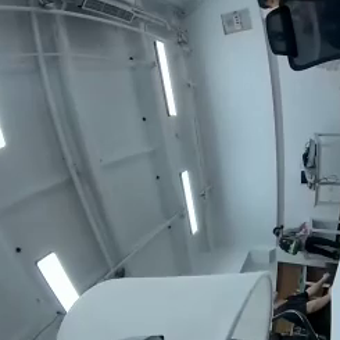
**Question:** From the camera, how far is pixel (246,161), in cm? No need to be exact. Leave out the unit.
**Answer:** 427

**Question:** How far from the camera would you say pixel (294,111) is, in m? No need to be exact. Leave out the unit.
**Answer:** 3.60

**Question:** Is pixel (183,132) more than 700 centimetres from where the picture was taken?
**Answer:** no

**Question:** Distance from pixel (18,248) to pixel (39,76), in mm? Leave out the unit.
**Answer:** 1998

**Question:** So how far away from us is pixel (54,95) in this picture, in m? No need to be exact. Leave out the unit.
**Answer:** 2.50

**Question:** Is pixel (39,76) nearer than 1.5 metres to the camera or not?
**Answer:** no

